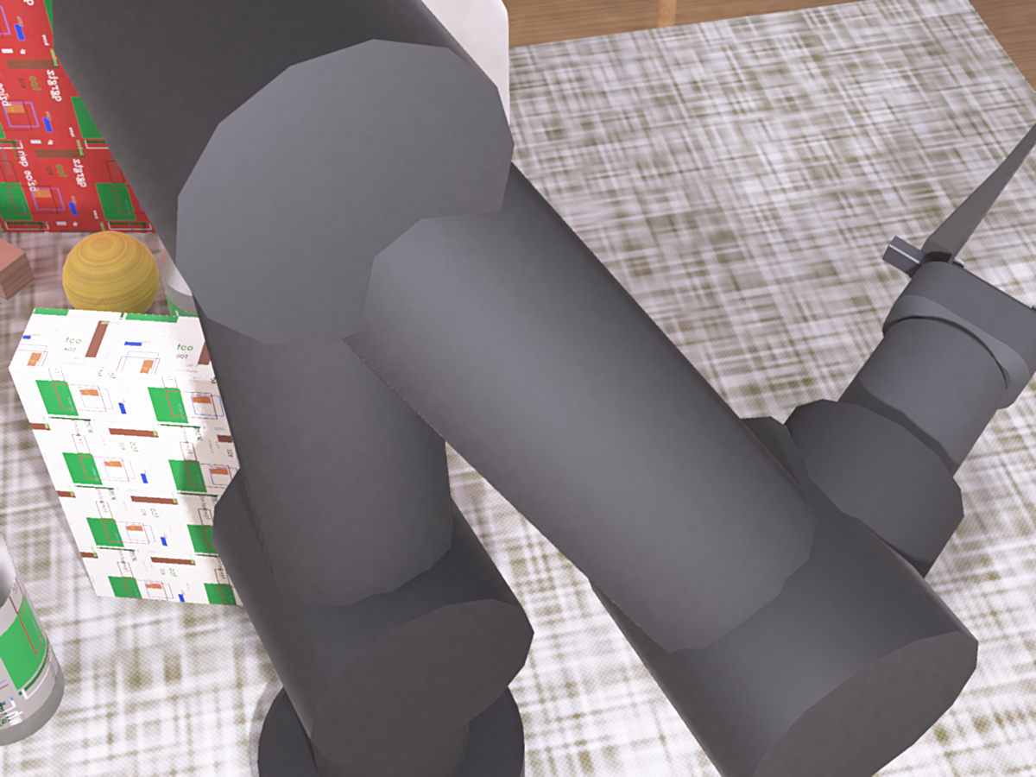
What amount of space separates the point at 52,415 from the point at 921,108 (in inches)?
25.97

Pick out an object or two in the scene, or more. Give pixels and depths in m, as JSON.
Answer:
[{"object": "box", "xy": [132, 447], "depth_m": 0.682}]

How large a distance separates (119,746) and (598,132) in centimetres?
53.3

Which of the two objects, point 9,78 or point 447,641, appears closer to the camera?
point 447,641

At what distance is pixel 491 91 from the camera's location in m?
0.38

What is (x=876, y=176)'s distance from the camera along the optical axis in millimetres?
1002

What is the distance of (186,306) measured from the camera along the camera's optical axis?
0.80 metres

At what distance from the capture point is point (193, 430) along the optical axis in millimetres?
669

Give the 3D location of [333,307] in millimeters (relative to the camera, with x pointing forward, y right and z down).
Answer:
(401, -50, -22)

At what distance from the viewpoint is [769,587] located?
46.7 centimetres

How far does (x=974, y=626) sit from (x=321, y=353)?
0.46 meters

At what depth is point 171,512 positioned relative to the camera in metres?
0.72

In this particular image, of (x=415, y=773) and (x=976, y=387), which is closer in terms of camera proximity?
(x=976, y=387)

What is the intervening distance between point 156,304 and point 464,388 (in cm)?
54.8

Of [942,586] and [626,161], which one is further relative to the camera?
[626,161]

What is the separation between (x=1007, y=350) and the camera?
0.55 metres

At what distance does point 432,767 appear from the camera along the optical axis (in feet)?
2.12

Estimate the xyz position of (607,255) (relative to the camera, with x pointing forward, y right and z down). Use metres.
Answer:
(0.952, 0.057, -0.085)
